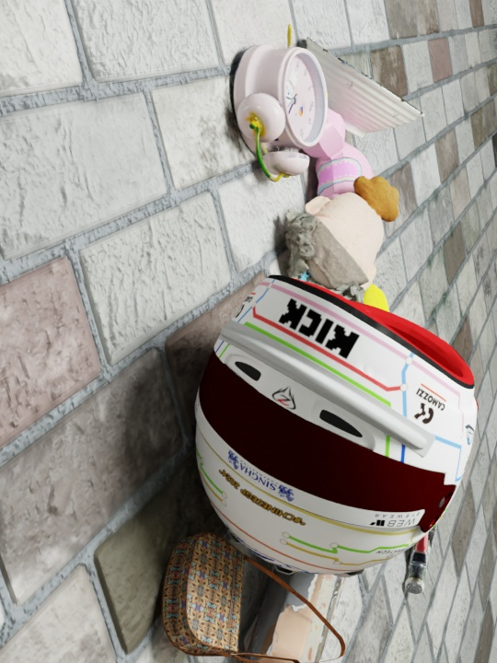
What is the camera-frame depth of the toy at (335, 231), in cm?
97.0
